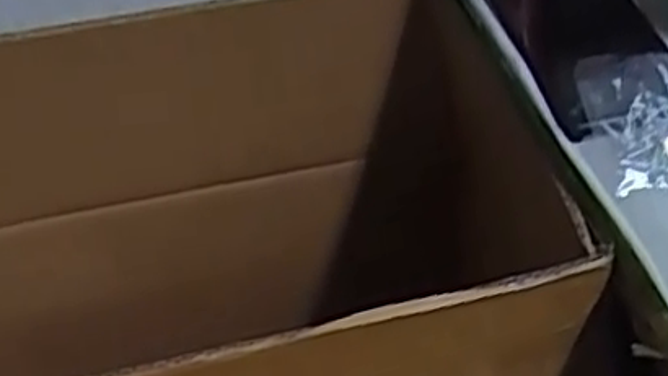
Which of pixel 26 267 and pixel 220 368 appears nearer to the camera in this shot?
pixel 220 368

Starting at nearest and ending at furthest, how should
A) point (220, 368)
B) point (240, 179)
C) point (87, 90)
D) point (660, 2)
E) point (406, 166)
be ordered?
point (220, 368) < point (660, 2) < point (87, 90) < point (240, 179) < point (406, 166)

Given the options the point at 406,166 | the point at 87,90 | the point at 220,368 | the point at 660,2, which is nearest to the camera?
the point at 220,368

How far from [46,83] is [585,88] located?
369 mm

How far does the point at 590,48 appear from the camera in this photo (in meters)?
0.735

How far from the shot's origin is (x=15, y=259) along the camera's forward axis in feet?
2.707

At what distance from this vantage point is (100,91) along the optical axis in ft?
2.426

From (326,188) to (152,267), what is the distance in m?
0.157

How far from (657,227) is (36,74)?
0.430 metres

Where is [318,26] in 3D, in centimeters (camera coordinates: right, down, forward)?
(-1.1, -11.5, 74.6)

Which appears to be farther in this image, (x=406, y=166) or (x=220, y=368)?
(x=406, y=166)

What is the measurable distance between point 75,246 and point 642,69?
46.8 centimetres

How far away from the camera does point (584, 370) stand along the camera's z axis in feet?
1.773

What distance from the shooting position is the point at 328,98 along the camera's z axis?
78.7cm

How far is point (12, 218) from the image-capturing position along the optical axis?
0.798 meters

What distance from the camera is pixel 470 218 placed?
0.954m

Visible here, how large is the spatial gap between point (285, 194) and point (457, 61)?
6.94 inches

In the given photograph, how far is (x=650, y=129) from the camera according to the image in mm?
545

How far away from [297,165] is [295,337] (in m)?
0.366

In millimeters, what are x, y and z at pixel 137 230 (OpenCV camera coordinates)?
(-155, 34, 834)

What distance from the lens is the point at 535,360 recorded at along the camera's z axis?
51.7 centimetres

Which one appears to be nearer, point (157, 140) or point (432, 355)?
point (432, 355)

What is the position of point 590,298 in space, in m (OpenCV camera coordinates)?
(0.126, 0.054, 0.500)
